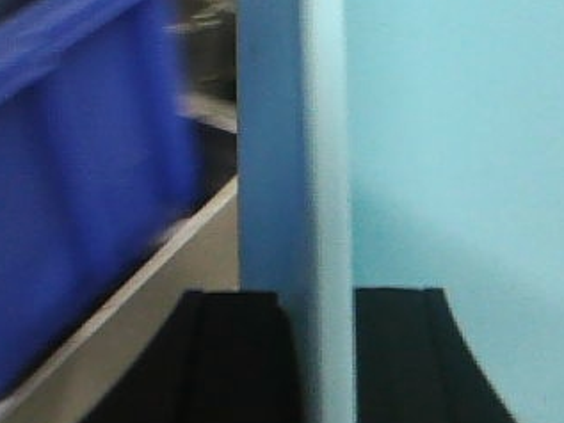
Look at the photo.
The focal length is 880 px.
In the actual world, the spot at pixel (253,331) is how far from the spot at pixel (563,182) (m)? 0.116 m
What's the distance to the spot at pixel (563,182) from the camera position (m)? 0.194 m
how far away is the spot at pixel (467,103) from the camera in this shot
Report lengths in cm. 19.9 cm
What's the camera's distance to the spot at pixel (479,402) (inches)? 3.4 in
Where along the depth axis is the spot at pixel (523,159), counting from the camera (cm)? 19.5 cm
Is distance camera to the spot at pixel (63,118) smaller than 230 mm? no
